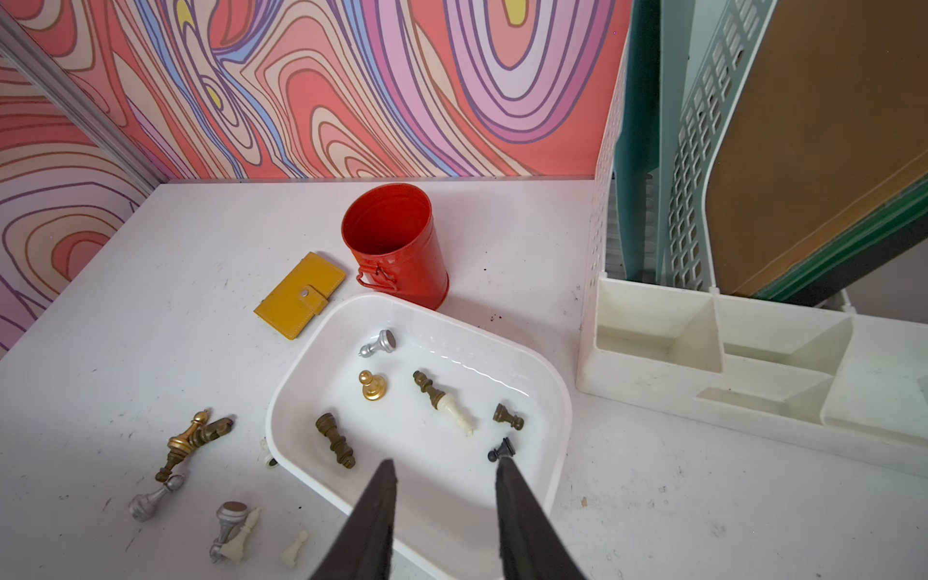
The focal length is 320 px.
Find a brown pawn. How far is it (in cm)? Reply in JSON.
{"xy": [326, 427], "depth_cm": 32.8}
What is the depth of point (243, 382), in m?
0.389
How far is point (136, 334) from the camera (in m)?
0.461
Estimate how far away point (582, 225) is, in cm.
43.1
